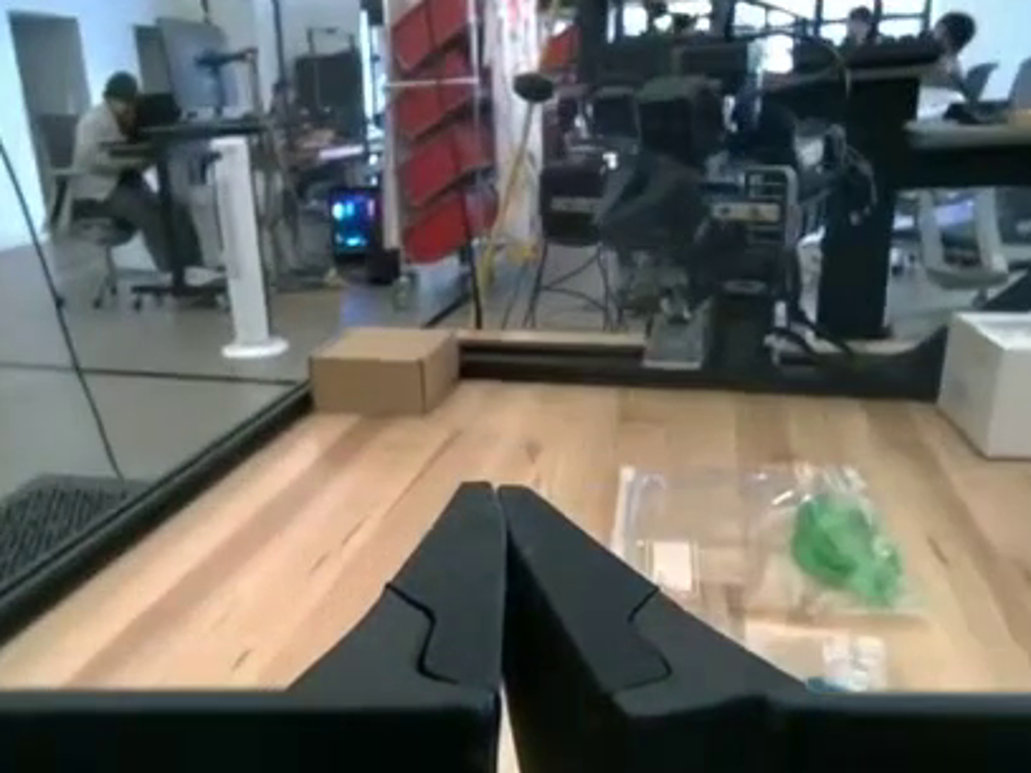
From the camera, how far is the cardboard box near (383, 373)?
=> 27.8 in from the camera.
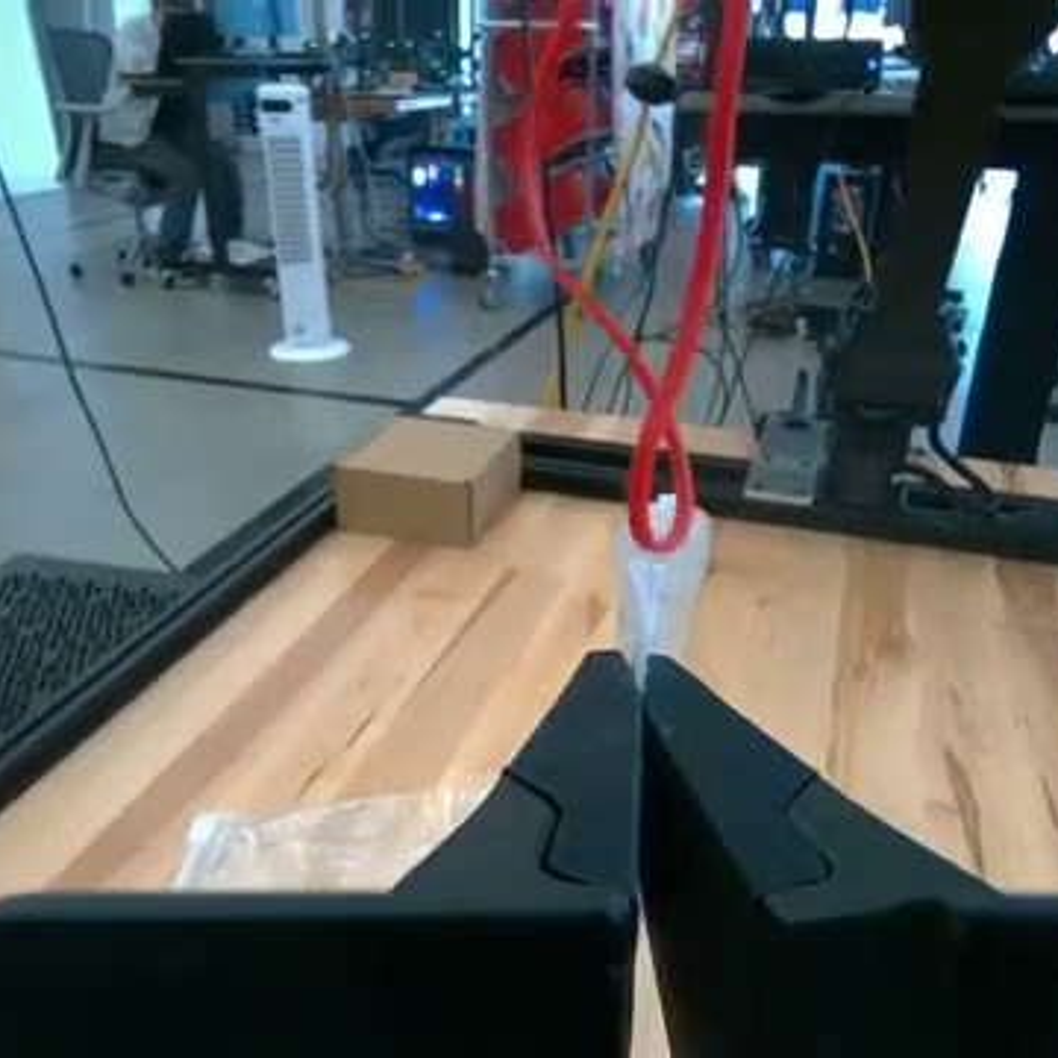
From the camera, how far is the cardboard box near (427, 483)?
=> 26.0 in from the camera.
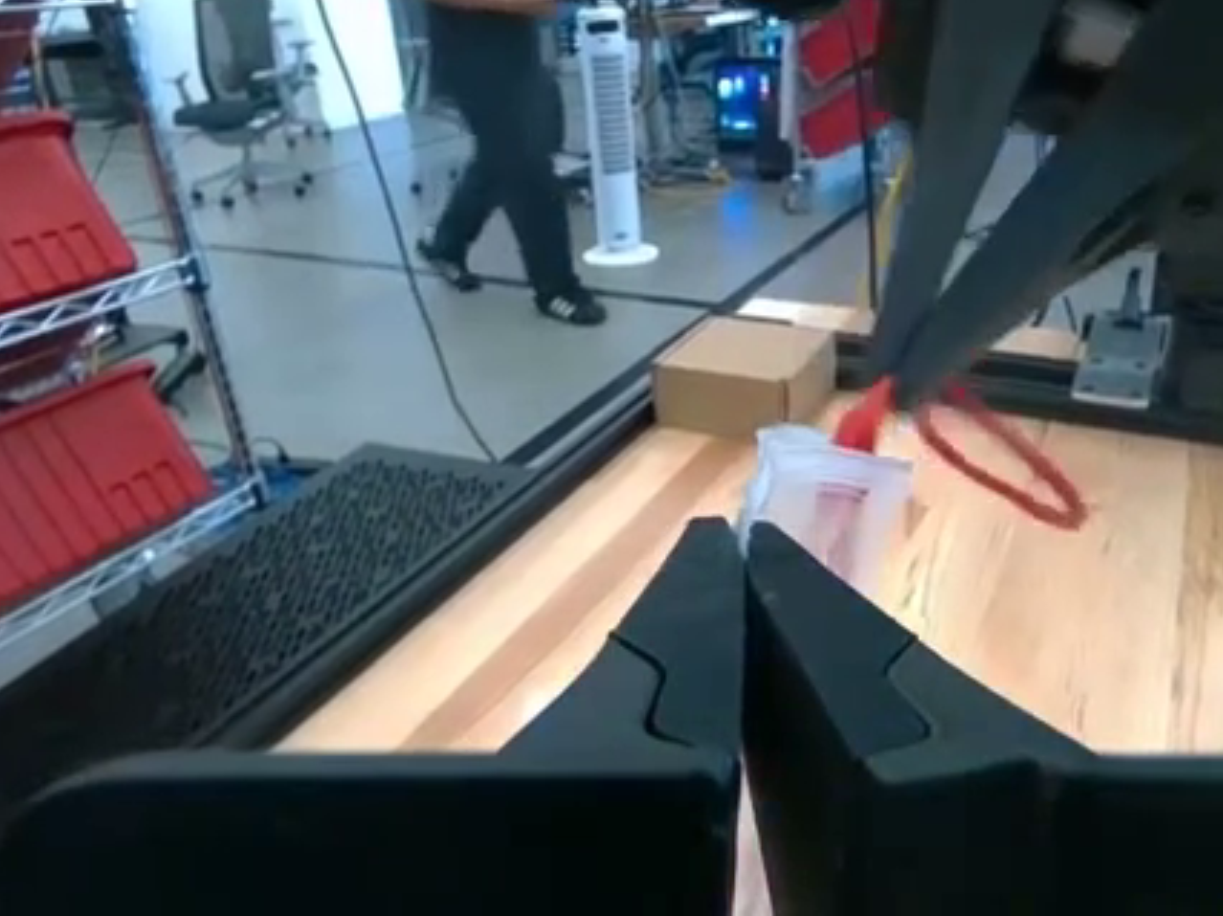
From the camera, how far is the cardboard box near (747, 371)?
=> 26.1 in from the camera.
